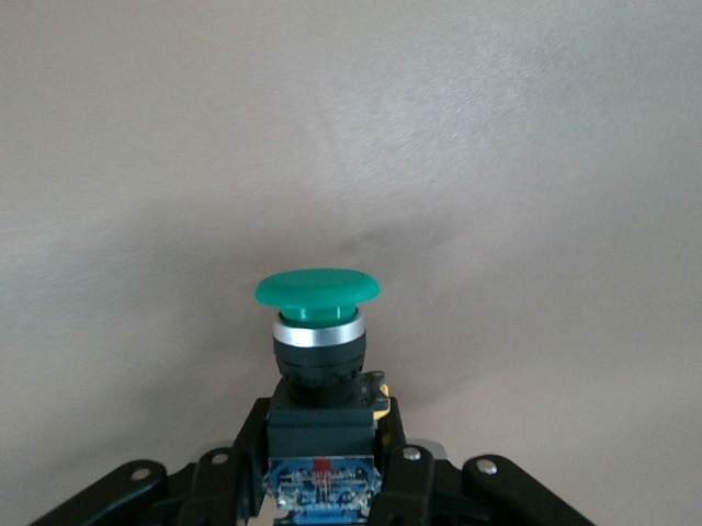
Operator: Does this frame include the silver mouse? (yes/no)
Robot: no
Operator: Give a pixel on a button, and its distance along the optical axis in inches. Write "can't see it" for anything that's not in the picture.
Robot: x=317, y=329, 4.9 in
